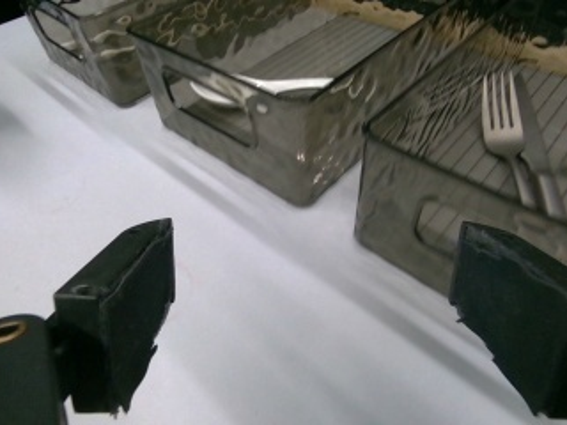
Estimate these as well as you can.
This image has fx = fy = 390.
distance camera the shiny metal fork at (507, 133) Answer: 10.1 inches from the camera.
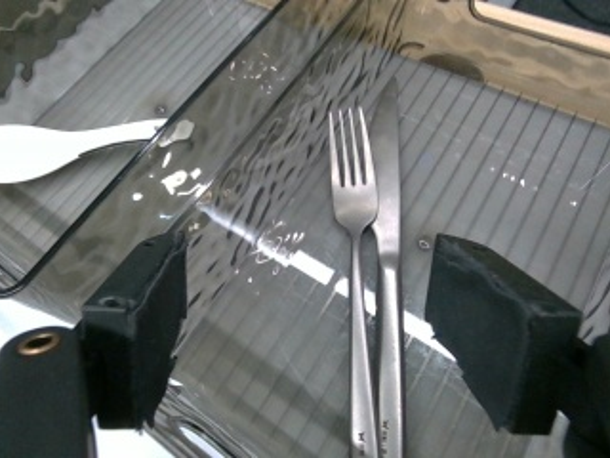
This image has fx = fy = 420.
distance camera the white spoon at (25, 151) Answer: 9.4 inches from the camera.
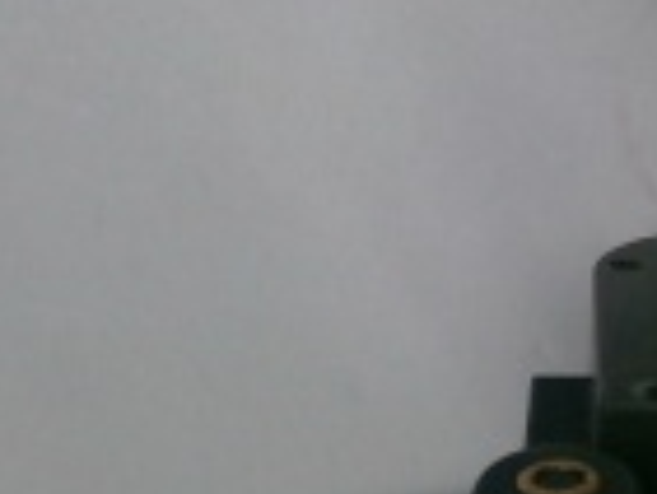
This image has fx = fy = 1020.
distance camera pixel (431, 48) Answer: 4.8 inches from the camera.
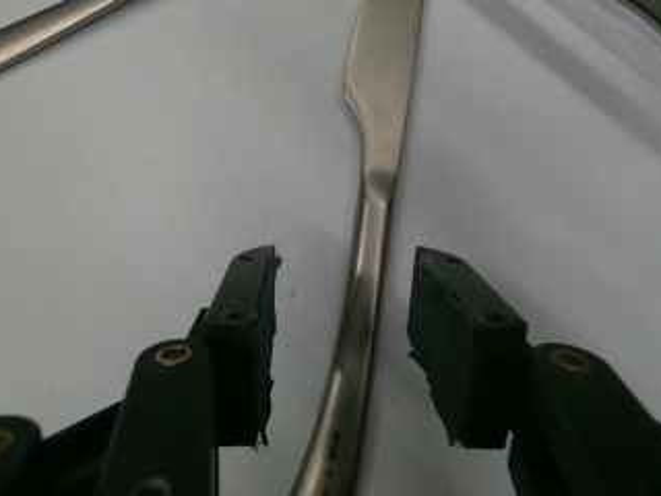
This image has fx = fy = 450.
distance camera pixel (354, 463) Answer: 5.1 inches from the camera.
